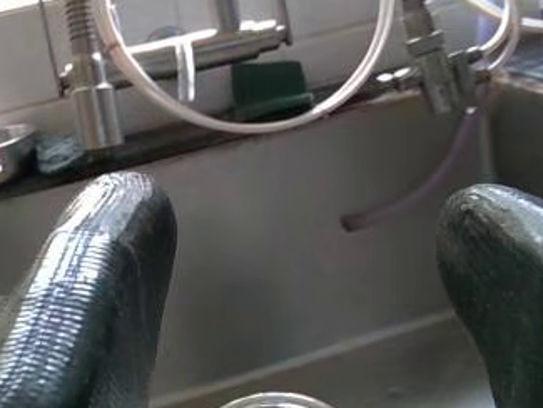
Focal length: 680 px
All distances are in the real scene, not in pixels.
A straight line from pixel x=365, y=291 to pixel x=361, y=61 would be 21.1 cm long.
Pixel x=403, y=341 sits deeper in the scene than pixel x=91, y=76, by 28.1 cm.
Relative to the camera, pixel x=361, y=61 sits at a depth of 60.6 cm.
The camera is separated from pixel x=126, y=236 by 7.8 cm.
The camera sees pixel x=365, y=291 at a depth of 61.9 cm.
